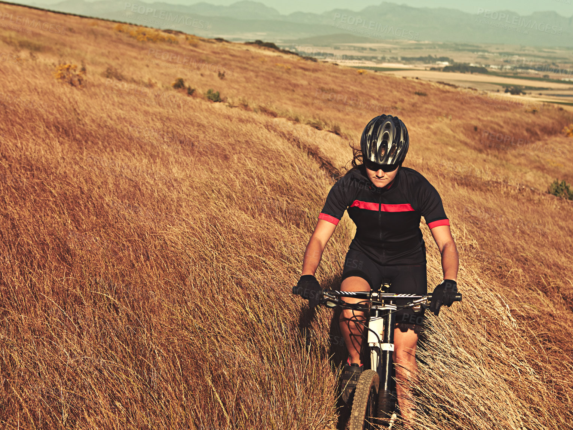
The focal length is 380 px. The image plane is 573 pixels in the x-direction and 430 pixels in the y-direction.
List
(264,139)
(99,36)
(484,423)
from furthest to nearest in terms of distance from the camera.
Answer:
(99,36), (264,139), (484,423)

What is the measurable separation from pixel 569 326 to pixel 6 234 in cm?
582

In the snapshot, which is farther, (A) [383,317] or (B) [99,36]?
(B) [99,36]

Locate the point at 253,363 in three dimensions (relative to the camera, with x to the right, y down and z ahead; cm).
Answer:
(-22, 101, 259)

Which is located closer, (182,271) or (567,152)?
(182,271)

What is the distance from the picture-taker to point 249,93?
19586mm

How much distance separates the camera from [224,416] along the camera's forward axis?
7.24ft

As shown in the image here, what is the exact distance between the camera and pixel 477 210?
7508 mm

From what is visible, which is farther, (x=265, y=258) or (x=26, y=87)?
(x=26, y=87)

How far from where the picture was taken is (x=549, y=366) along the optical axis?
10.0 feet

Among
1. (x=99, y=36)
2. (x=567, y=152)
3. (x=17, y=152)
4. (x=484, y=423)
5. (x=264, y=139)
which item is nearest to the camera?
(x=484, y=423)

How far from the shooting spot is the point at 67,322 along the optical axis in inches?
106

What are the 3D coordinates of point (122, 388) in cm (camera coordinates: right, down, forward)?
(-96, 101, 224)

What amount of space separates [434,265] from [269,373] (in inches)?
109

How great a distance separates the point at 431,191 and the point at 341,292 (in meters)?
1.05

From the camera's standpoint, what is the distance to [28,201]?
14.2ft

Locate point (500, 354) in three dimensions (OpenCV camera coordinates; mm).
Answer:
(1748, 1134, 3039)

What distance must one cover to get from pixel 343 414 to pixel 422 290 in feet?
3.39

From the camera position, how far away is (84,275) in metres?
3.27

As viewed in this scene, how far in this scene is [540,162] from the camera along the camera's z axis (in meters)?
18.6

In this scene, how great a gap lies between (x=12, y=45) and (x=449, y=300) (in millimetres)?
22621

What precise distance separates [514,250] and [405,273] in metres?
4.05

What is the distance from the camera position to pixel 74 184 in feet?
16.3
